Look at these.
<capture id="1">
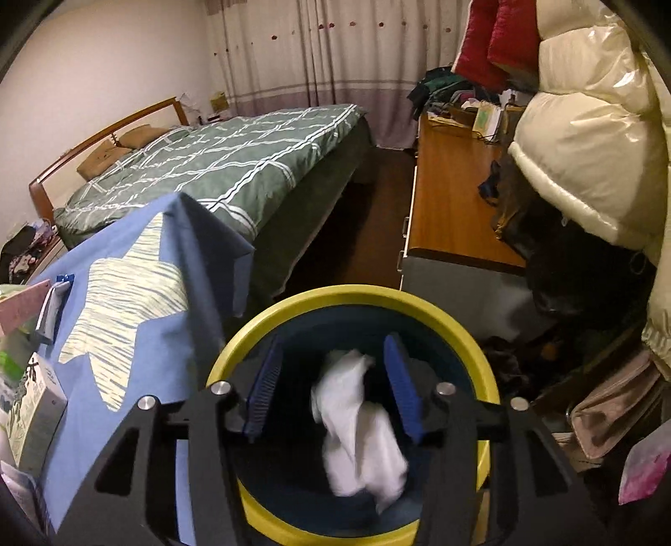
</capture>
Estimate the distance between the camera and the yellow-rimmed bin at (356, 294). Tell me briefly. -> 0.24 meters.
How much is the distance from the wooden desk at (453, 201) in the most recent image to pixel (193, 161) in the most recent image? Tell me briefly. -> Looks like 1.22 meters.
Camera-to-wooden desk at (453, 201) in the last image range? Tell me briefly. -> Roughly 0.58 meters from the viewpoint.
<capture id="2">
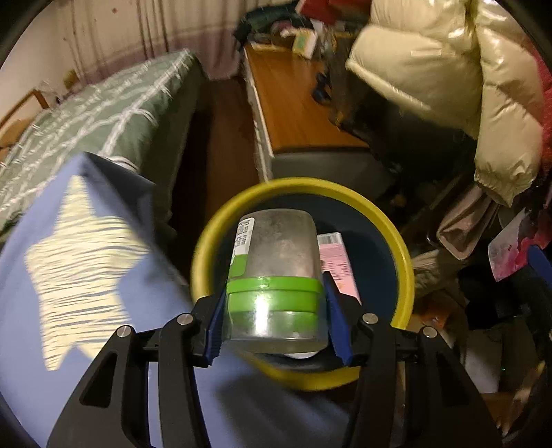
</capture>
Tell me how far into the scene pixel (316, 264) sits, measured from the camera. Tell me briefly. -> 0.10 meters from the camera.
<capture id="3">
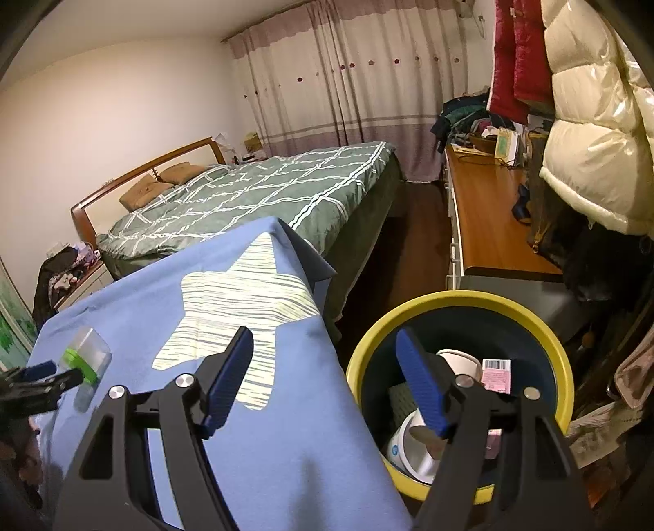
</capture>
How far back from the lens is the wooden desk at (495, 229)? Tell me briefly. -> Depth: 0.56 meters.
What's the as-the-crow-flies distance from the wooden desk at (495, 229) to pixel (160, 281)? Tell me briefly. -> About 0.76 meters apart.
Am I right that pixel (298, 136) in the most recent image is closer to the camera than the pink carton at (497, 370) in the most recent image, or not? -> no
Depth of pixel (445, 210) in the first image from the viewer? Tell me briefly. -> Depth: 0.55 meters.
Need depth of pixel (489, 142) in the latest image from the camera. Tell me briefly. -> Close to 1.19 meters.
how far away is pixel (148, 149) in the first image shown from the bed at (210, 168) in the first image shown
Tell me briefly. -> About 1.34 meters apart.
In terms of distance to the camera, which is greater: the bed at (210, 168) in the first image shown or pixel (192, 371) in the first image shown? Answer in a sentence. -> That would be the bed at (210, 168) in the first image shown.
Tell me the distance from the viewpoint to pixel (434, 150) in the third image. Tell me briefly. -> 2.29 meters.
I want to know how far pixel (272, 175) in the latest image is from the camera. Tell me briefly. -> Roughly 1.57 meters.
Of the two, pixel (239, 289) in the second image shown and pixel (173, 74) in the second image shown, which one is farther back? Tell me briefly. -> That would be pixel (173, 74) in the second image shown.
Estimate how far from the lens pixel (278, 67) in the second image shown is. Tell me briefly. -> Its depth is about 0.86 meters.
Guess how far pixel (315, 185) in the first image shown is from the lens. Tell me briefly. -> It's 1.05 meters away.
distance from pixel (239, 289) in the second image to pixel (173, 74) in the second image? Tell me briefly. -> 1.34 meters or so.
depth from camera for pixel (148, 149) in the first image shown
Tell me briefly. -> Its depth is about 1.55 meters.
